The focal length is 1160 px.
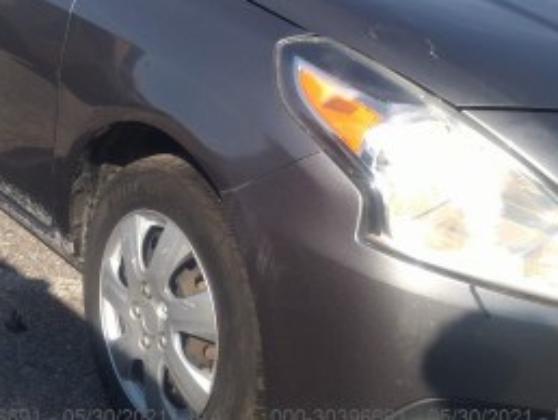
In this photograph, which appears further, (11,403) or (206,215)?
(11,403)

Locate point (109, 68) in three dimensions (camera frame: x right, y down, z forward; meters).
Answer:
(-0.41, -0.34, 2.77)

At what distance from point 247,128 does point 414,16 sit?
45cm

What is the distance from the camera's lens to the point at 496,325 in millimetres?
2128

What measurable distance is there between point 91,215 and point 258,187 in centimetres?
87

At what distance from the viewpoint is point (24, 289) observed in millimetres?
3754

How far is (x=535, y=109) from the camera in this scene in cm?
226

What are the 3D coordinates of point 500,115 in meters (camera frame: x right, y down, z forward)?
(0.43, -0.18, 2.23)

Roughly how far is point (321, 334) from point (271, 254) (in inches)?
7.4

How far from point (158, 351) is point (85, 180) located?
1.82 feet

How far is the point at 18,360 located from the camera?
330 centimetres

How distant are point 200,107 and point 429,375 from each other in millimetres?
762

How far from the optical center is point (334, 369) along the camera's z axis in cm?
226

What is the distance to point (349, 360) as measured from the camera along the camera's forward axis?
2.23m

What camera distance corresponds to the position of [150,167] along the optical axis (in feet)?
8.80

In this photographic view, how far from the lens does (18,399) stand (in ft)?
10.2

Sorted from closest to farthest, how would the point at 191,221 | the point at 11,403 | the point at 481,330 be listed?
1. the point at 481,330
2. the point at 191,221
3. the point at 11,403

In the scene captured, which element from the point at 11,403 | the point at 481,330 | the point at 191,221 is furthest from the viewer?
the point at 11,403

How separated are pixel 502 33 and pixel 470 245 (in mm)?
592

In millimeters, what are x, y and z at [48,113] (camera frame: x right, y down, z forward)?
(-608, -254, 3041)

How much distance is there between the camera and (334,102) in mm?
2294

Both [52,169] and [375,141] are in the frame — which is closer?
[375,141]

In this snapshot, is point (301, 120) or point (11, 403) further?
point (11, 403)
